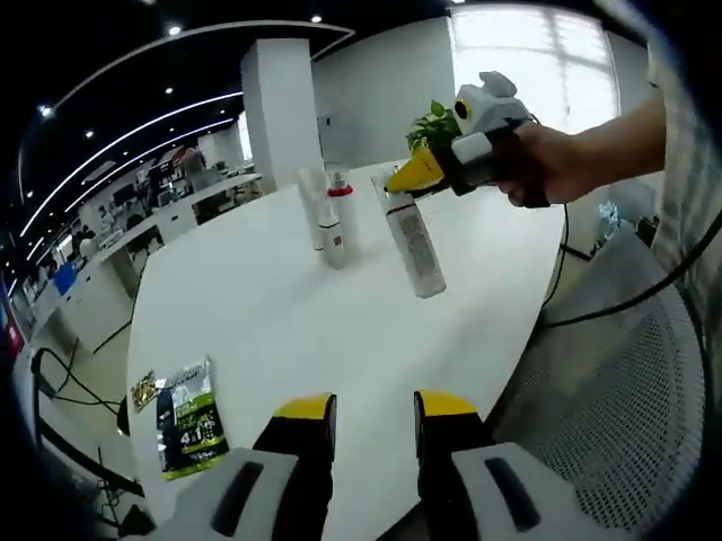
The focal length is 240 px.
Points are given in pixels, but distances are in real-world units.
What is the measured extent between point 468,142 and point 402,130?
2.84 meters

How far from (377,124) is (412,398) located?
124.62 inches

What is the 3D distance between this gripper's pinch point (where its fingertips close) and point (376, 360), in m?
0.14

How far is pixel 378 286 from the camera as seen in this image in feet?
1.19

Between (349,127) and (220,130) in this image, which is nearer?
(349,127)

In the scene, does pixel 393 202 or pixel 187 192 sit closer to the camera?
pixel 393 202

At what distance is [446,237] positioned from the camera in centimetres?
47.8

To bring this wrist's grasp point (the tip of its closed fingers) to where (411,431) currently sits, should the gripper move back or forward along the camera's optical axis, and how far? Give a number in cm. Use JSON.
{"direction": "forward", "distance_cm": 6.2}

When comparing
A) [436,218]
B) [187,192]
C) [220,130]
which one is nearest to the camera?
[436,218]

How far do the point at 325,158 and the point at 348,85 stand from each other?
1.28m

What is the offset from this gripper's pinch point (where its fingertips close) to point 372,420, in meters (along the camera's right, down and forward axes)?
(0.003, 0.077, 0.075)

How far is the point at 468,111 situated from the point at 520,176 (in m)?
0.09

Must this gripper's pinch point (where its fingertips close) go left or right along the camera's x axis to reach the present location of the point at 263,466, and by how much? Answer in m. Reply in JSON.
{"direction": "left", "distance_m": 0.029}

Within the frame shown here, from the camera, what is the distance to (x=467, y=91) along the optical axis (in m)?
0.17

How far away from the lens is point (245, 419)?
0.655ft

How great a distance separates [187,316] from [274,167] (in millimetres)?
2532

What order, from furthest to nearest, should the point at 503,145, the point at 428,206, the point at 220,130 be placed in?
the point at 220,130 → the point at 428,206 → the point at 503,145

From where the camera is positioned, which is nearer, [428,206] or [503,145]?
[503,145]

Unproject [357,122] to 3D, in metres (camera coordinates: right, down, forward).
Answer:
(-0.202, -2.214, 2.677)

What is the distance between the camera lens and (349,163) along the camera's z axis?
124.56 inches

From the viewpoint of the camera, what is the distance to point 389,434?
18.7 centimetres

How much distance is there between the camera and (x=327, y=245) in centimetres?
38.7

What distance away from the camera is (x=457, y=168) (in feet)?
0.57

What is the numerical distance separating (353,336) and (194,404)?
228 mm

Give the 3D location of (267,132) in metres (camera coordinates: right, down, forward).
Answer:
(-1.148, -1.691, 2.047)

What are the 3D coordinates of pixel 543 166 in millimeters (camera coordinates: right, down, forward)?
(176, -123, 175)

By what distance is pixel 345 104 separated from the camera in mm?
2600
